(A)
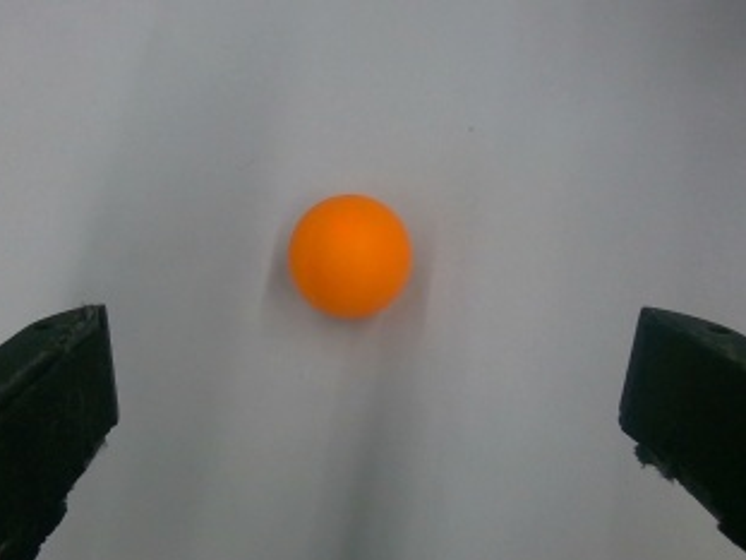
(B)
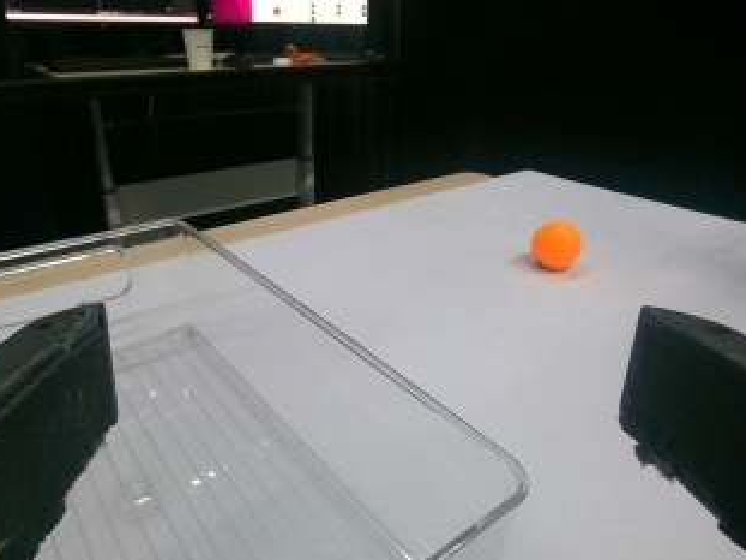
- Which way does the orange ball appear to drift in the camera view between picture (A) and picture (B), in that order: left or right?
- Right.
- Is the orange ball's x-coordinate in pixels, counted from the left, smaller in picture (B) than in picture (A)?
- No.
